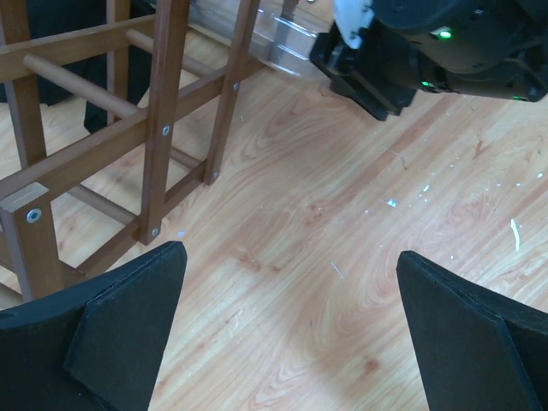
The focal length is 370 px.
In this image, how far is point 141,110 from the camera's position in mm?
245

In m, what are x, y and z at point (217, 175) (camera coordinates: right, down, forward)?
(-0.061, -0.032, 0.410)

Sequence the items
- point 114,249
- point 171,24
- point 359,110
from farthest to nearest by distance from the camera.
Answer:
point 359,110 → point 114,249 → point 171,24

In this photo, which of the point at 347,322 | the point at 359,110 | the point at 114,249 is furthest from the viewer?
the point at 359,110

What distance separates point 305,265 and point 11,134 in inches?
14.59

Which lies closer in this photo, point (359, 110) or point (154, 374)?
point (154, 374)

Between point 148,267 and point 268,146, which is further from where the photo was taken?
point 268,146

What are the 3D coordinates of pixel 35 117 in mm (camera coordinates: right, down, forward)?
(-190, -70, 302)

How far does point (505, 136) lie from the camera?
0.40 m

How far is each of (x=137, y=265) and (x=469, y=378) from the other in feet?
0.32

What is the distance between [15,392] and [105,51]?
32.4cm

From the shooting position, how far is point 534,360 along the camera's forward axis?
6.4cm

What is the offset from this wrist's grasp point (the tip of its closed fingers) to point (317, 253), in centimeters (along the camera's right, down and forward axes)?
(4.0, 3.2, 24.7)

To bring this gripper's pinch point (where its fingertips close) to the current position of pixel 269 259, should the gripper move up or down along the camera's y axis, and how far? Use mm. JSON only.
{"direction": "down", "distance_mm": 38}

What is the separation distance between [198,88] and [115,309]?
23.3 cm

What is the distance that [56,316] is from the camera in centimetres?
7.4

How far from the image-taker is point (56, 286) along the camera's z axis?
0.22 m

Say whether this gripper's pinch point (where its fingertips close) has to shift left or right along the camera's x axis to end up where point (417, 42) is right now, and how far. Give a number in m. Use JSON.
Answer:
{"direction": "right", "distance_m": 0.061}

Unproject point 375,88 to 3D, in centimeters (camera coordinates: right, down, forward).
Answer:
(7.6, -8.7, 27.3)

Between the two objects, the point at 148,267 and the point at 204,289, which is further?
the point at 204,289

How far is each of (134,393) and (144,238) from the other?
225mm

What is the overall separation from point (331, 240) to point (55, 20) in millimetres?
351

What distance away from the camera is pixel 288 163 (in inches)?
16.19

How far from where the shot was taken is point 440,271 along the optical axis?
0.367 ft

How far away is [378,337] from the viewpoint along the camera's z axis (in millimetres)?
381

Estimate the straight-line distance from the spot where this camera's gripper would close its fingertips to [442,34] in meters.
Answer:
0.12

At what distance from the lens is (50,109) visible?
440 millimetres
